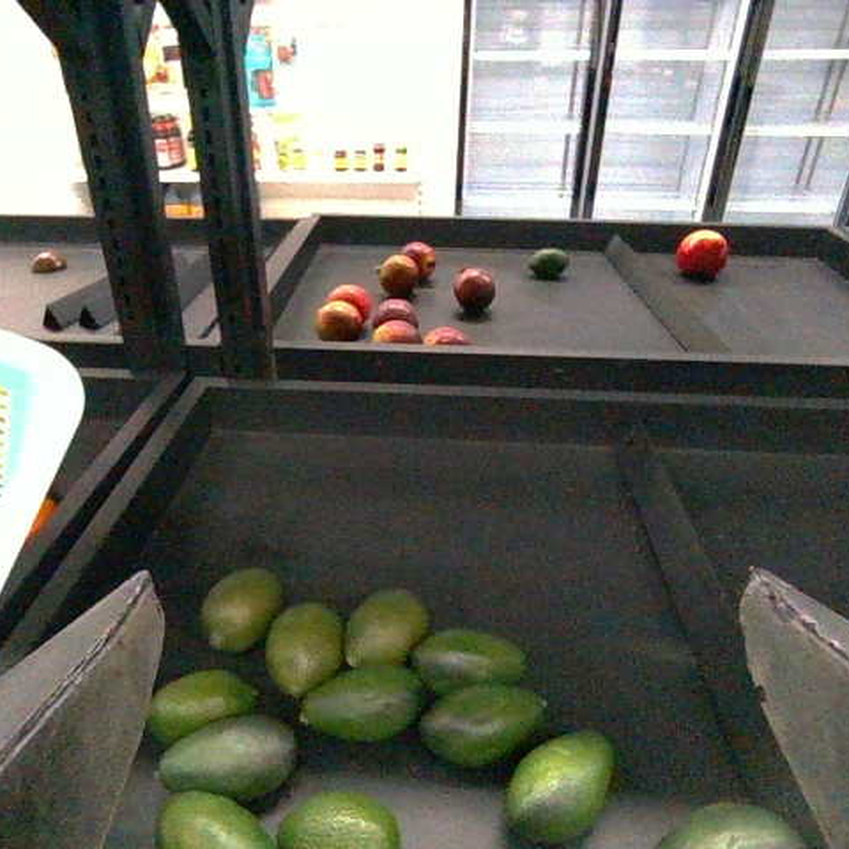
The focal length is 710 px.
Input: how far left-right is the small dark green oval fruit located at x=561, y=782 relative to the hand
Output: right: 11.4cm
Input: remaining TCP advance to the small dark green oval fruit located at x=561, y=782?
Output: 21.4cm
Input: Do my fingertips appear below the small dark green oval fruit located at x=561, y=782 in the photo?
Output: no
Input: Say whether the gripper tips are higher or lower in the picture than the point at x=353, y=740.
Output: higher
